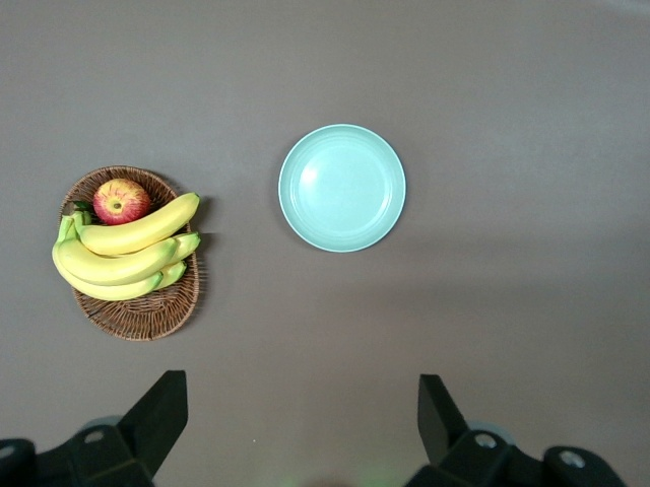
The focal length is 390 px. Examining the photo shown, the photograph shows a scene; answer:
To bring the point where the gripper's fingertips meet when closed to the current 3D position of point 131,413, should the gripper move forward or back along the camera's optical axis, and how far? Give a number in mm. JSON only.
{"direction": "back", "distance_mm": 47}

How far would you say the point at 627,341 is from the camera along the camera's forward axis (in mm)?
684

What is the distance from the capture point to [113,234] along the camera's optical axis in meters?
0.559

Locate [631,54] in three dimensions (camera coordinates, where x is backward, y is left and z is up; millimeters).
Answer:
(-616, -477, 305)

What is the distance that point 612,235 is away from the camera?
25.90 inches

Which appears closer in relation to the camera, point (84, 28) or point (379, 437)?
point (84, 28)

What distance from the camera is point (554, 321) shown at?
2.220 ft

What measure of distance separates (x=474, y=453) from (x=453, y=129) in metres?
0.605

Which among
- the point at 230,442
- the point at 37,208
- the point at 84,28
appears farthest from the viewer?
the point at 230,442

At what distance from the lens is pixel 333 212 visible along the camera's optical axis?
64.0cm

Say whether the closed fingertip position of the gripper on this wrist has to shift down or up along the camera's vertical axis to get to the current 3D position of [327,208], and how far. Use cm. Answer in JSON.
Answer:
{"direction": "up", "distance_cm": 12.6}

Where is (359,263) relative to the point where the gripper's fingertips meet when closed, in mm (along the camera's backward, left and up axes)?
(-493, -62, 37)

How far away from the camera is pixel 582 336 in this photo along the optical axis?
2.235 feet

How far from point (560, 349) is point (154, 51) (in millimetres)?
833

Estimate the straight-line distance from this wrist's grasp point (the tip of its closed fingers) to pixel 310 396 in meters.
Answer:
0.562

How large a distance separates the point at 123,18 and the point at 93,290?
1.361ft

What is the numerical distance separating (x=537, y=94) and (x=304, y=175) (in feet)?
1.293

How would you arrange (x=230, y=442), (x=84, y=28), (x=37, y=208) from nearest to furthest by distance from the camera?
(x=84, y=28) → (x=37, y=208) → (x=230, y=442)

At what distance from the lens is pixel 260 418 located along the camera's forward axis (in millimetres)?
694

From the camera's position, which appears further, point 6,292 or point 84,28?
point 6,292

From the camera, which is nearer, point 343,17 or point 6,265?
point 343,17

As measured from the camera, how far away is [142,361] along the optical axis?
2.218 ft

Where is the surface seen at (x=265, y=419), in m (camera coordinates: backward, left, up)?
(-0.695, 0.111, -0.304)

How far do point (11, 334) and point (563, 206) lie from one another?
95.5 centimetres

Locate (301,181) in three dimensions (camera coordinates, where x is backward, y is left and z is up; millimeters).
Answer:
(-629, 43, 107)

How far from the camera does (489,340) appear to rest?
2.229 feet

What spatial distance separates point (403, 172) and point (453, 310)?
9.89 inches
